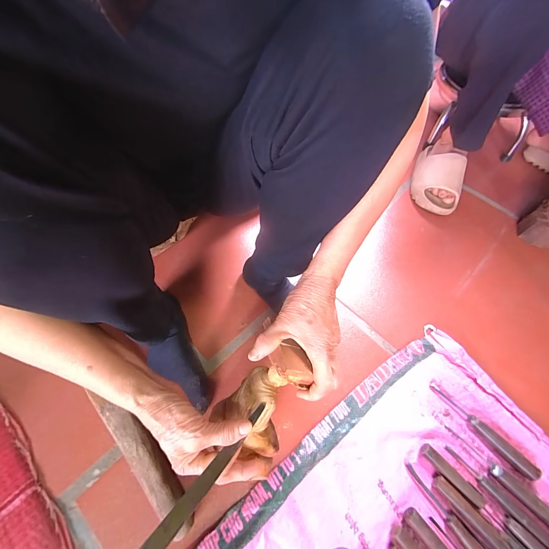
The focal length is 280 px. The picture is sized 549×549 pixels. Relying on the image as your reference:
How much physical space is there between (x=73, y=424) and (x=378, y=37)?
0.58m

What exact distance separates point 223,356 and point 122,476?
0.713 feet

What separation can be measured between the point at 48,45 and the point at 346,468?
531mm

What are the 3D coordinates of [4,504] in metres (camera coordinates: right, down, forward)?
(-0.356, 0.303, 0.346)

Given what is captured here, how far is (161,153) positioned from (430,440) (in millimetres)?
549

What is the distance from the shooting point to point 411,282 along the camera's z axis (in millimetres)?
586

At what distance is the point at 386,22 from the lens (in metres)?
0.16

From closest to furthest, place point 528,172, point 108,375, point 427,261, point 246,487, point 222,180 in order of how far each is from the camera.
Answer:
1. point 108,375
2. point 222,180
3. point 246,487
4. point 427,261
5. point 528,172

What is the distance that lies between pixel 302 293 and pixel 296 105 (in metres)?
0.18

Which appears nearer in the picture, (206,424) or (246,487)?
(206,424)

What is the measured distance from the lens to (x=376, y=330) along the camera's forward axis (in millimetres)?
519

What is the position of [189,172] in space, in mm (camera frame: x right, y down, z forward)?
(-104, -125, 338)

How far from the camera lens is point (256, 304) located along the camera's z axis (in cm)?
53.2

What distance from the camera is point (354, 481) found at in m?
0.39

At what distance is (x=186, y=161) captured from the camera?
0.32 m

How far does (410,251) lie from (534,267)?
0.946 ft

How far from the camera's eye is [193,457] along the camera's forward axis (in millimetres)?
278

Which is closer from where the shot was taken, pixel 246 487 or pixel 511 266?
pixel 246 487

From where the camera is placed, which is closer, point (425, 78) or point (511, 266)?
point (425, 78)

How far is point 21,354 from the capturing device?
0.820 ft

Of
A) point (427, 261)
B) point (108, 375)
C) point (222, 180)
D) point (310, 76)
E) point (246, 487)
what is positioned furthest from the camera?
point (427, 261)

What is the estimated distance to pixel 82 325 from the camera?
27.6cm

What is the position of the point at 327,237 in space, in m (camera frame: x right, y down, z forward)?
(0.061, -0.043, 0.322)
